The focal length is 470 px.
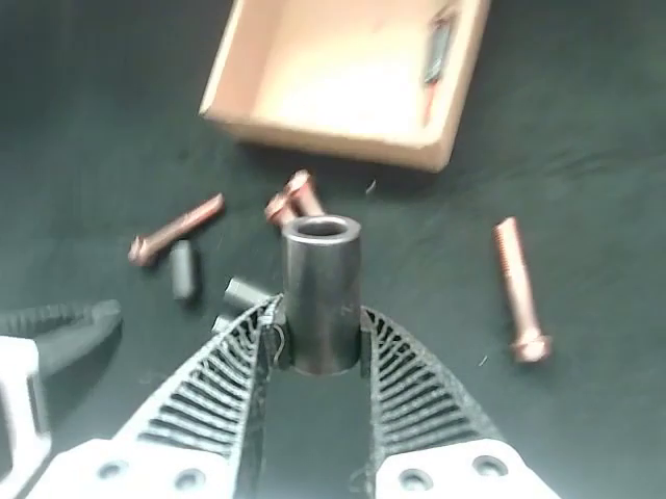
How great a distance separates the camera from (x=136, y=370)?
334mm

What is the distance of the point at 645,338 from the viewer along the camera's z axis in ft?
0.756

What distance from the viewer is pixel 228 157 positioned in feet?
1.135

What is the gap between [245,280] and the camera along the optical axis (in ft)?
1.051

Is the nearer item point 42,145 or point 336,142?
point 336,142

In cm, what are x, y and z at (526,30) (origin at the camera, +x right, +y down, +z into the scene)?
(12.0, -12.8, 28.8)

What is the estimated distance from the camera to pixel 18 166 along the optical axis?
422 millimetres

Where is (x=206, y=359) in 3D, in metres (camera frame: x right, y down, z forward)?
(-0.027, 0.026, 0.106)

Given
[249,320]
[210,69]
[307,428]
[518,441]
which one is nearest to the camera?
[249,320]

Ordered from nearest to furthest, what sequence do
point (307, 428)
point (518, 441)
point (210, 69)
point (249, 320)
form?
1. point (249, 320)
2. point (518, 441)
3. point (307, 428)
4. point (210, 69)

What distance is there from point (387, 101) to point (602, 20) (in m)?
0.130

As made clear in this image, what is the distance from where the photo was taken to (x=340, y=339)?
4.80 inches

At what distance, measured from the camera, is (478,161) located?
0.281m

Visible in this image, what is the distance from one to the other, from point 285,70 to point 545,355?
9.87 inches

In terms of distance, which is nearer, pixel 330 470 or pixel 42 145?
pixel 330 470

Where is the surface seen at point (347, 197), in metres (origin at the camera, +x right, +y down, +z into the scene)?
(0.012, -0.029, 0.307)

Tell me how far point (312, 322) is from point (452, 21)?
9.50 inches

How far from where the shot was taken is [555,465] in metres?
0.232

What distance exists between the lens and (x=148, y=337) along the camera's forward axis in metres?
0.337

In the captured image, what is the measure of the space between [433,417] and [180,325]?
269mm

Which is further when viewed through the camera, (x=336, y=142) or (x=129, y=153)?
(x=129, y=153)

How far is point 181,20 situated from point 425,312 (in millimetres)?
310

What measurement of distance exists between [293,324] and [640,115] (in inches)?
9.36
